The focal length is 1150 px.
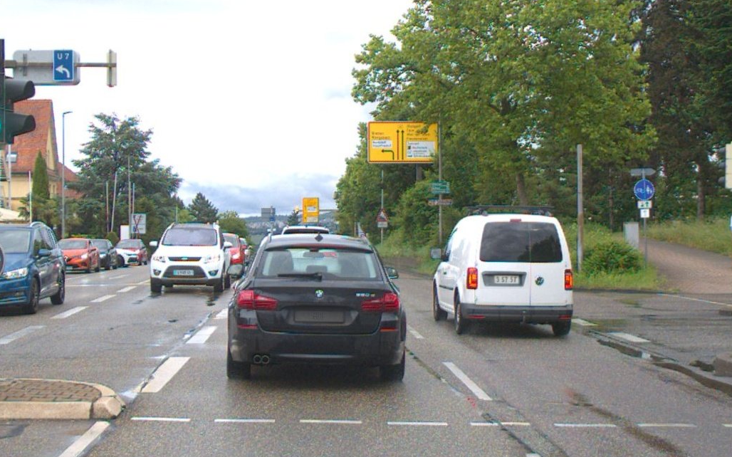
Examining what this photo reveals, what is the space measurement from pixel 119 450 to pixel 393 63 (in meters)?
37.0

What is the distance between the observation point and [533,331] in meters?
18.3

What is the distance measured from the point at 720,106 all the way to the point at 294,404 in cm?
4416

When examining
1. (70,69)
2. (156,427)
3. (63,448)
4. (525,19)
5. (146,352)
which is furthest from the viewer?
(525,19)

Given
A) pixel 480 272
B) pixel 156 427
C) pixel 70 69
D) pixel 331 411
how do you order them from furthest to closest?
pixel 70 69 > pixel 480 272 > pixel 331 411 > pixel 156 427

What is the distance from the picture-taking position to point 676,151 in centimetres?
5788

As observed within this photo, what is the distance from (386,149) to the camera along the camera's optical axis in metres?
57.8

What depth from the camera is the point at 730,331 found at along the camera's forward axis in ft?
58.8

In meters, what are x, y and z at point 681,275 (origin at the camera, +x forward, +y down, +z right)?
(35.76, 1.37, 9.69)

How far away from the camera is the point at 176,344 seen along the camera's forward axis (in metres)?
15.1

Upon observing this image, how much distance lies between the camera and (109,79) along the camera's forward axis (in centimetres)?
2909

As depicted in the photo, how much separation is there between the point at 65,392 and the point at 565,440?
13.8ft

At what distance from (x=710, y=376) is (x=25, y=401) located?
24.8 ft

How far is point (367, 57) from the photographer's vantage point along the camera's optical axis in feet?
153

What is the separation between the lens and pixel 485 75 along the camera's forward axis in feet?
144

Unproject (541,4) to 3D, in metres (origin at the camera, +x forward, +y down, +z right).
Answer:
(39.75, -7.35, 6.02)

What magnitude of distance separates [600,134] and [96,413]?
3435 cm

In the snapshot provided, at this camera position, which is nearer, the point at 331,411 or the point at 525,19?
the point at 331,411

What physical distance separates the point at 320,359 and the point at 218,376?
69.2 inches

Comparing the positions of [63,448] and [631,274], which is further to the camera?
[631,274]

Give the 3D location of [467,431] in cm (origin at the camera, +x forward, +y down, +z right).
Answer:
(901, 151, 79)

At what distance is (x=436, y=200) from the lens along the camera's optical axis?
48300 millimetres

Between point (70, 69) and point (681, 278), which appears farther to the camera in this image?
point (681, 278)
